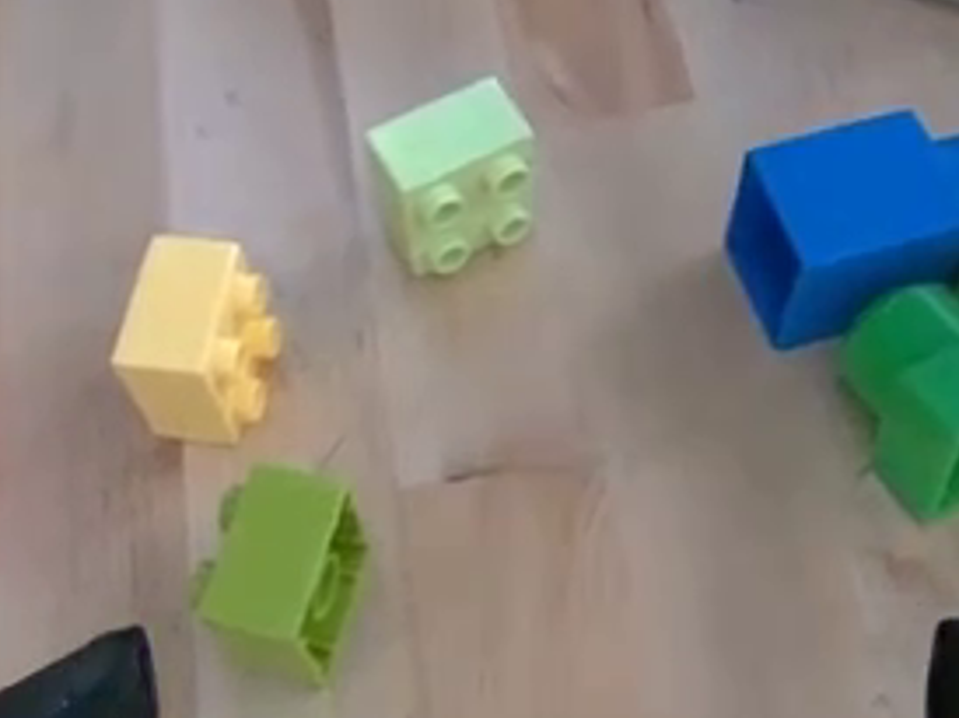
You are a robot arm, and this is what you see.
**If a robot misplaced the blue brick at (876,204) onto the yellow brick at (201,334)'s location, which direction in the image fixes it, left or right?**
right

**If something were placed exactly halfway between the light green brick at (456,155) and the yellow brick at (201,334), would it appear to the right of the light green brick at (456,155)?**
no

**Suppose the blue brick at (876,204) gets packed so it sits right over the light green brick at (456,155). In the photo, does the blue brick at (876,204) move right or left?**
left

